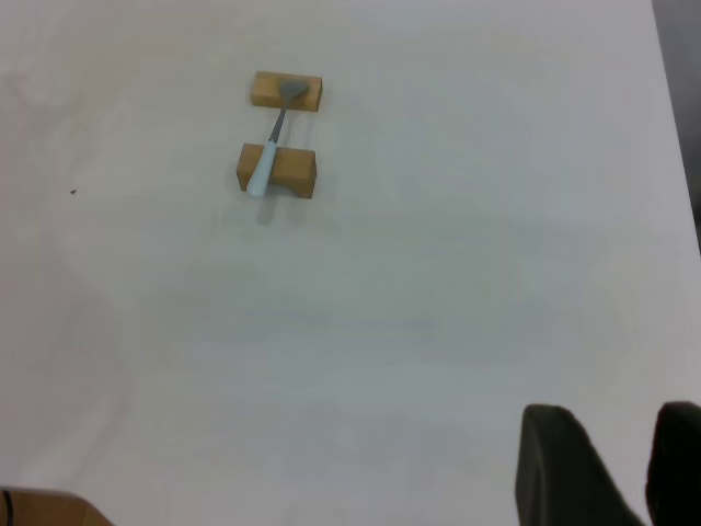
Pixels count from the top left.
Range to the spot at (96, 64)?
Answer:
Roughly 648 millimeters.
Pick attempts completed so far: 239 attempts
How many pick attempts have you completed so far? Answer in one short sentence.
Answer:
I have completed 239 pick attempts so far.
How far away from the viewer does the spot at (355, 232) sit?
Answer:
About 551 millimeters.
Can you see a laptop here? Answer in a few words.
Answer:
No, there's no laptop.
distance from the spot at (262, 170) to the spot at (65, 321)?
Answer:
roughly 193 millimeters
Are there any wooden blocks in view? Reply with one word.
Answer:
Yes
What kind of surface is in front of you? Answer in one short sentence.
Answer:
It is a pale, whitish flat surface with some smudges on it.
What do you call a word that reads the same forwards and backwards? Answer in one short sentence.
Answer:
It is called a palindrome.
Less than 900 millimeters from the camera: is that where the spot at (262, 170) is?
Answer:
yes
